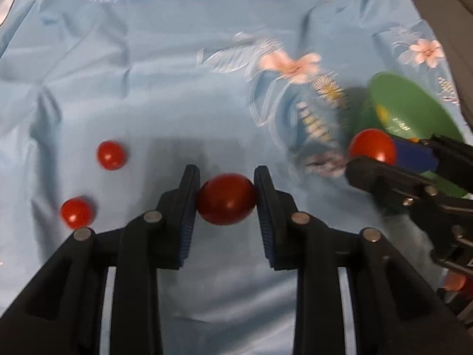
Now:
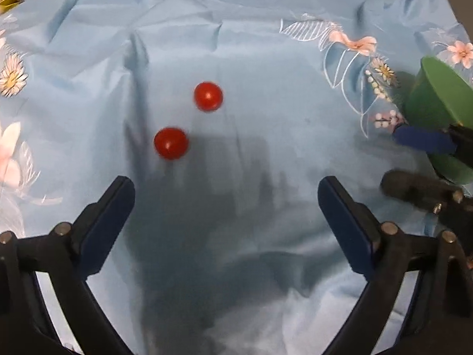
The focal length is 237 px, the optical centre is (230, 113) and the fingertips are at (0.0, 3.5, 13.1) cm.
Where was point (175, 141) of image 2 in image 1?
[79, 212]
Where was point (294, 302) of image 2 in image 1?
out of view
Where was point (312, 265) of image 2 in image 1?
[217, 332]
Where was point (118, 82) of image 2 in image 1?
[27, 152]
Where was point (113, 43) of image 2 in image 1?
[24, 105]
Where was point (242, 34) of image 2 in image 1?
[154, 75]
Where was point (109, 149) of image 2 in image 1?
[25, 222]
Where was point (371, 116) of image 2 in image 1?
[303, 159]
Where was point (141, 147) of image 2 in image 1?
[50, 219]
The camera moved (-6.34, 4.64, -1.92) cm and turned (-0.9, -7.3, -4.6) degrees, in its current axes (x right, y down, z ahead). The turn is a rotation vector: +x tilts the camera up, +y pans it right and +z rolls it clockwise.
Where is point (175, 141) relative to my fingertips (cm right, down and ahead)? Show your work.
In image 1: (79, 212)
Lens distortion: too large to triangulate
Depth by eye ≈ 17.9 cm
Right of the camera ≈ -4.3 cm
Down from the camera ≈ 2.2 cm
From the fingertips = (right, down, depth) − fingertips = (-4.3, 2.2, 17.9) − (0.0, 3.5, 13.1) = (-4.3, -1.3, 4.8) cm
Would the fingertips close on that exact spot? no
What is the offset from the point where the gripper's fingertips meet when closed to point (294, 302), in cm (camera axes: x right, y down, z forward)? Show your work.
In image 1: out of view, so can't triangulate
Depth by eye ≈ 12.0 cm
Right of the camera ≈ 4.4 cm
Down from the camera ≈ 12.9 cm
From the fingertips = (right, down, depth) − fingertips = (4.4, 12.9, 12.0) − (0.0, 3.5, 13.1) = (4.4, 9.4, -1.1) cm
Would the fingertips close on that exact spot? no
